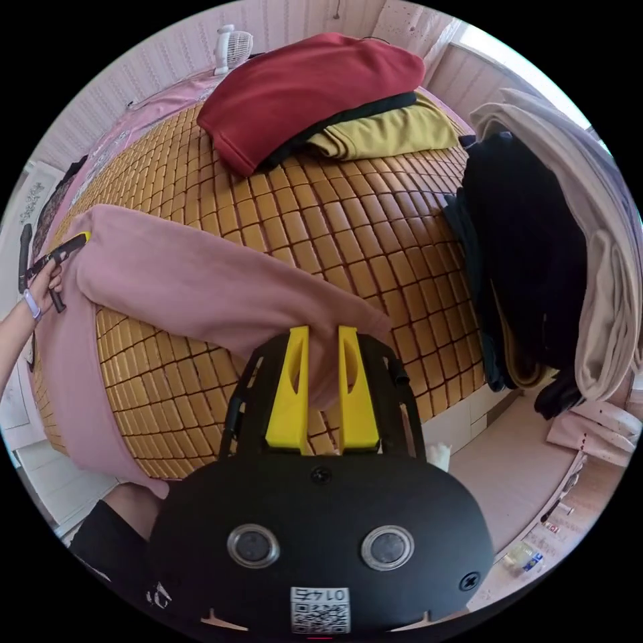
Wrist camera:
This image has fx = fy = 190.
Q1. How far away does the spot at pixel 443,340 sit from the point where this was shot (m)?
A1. about 0.184 meters

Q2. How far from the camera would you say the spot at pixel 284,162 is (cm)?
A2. about 18.3 centimeters

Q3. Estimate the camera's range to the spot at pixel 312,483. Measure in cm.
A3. about 4.2 centimeters

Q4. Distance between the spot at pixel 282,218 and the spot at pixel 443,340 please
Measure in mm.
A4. about 223 millimeters

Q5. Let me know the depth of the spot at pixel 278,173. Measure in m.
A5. about 0.182 meters

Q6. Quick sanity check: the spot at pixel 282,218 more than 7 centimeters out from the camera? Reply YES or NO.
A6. YES

